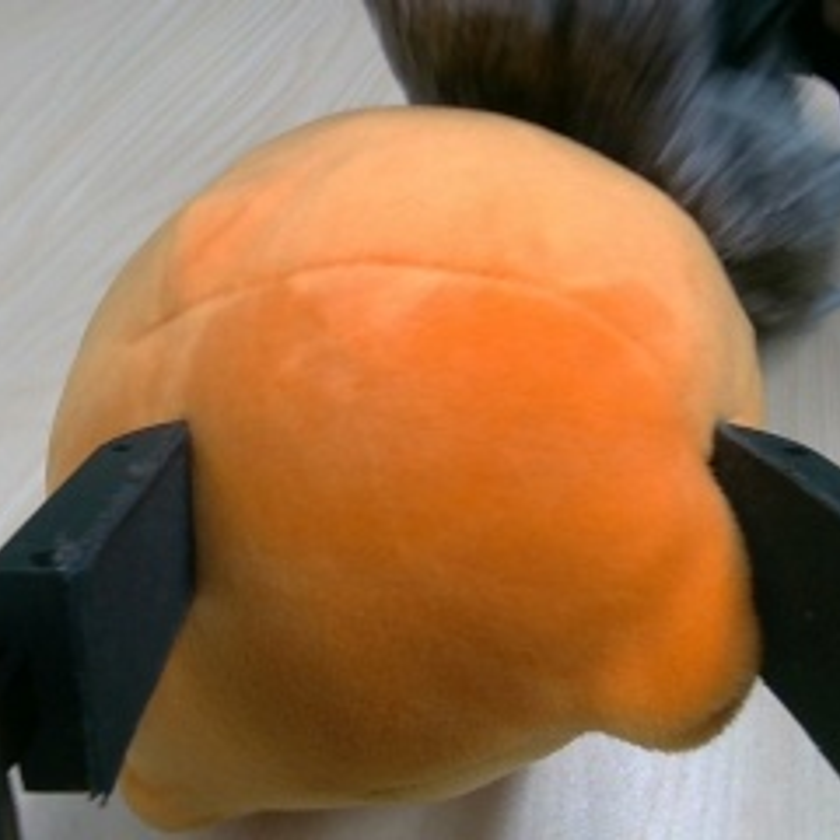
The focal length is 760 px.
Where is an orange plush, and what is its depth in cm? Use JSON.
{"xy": [425, 320], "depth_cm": 8.0}
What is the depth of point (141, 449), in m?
0.083
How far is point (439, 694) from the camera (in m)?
0.080
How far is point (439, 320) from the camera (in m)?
0.080
